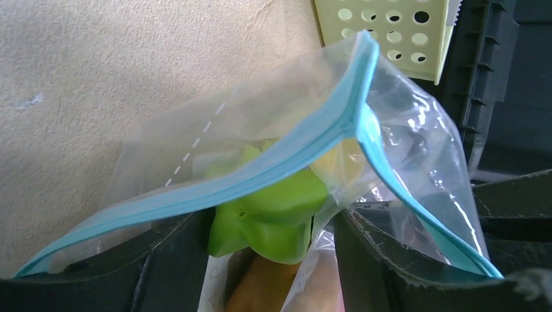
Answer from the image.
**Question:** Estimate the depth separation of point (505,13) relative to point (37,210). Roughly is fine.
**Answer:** 17 cm

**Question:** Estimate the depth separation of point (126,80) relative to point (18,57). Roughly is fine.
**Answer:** 3 cm

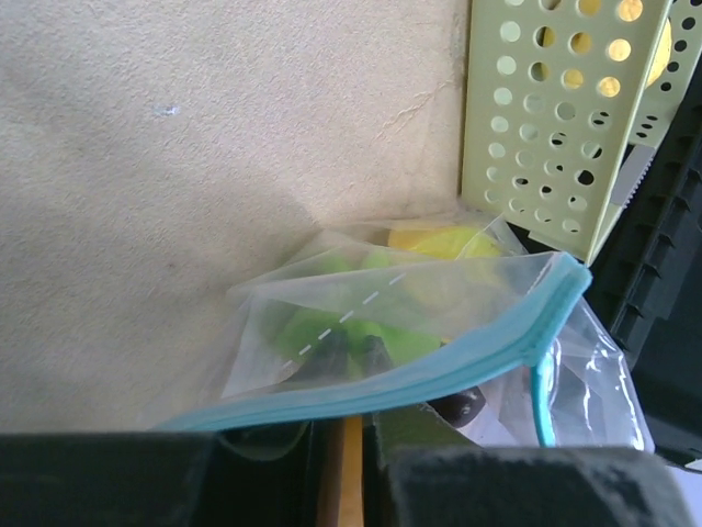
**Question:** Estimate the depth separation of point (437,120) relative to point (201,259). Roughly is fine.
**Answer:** 8 cm

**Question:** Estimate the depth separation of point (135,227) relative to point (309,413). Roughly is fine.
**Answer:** 4 cm

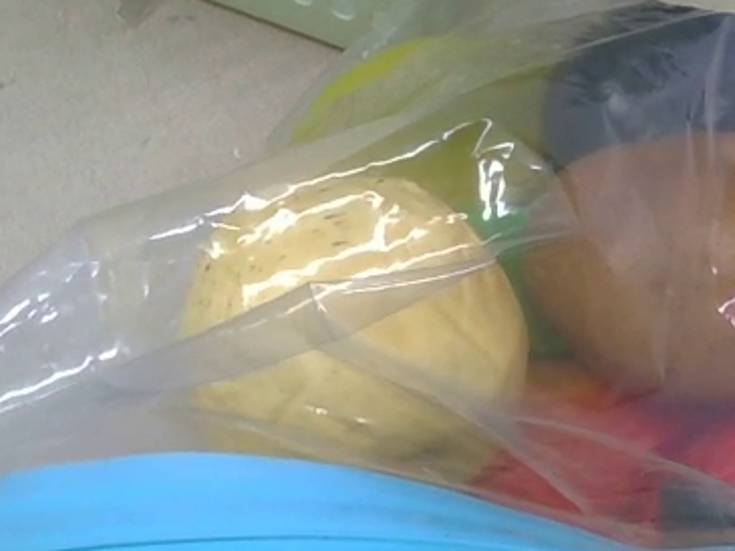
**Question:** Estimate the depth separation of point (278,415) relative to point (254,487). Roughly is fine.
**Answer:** 8 cm

